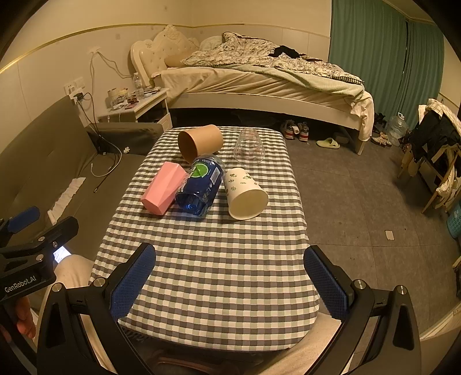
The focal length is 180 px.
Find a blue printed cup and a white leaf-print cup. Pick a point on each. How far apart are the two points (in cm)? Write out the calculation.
Blue printed cup: at (202, 189), depth: about 29.8 cm
White leaf-print cup: at (245, 193), depth: about 28.1 cm
Difference across the image: about 7.2 cm
Depth difference = 29.8 - 28.1 = 1.7 cm
Total distance = sqrt(difference across the image^2 + depth difference^2) = sqrt(7.2^2 + 1.7^2) = 7.4 cm
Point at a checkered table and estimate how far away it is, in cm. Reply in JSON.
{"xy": [216, 274], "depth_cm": 25.6}
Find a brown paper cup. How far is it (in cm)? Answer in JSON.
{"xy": [200, 143], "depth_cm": 38.4}
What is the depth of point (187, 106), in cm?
137.6
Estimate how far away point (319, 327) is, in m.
0.185
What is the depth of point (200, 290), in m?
0.238
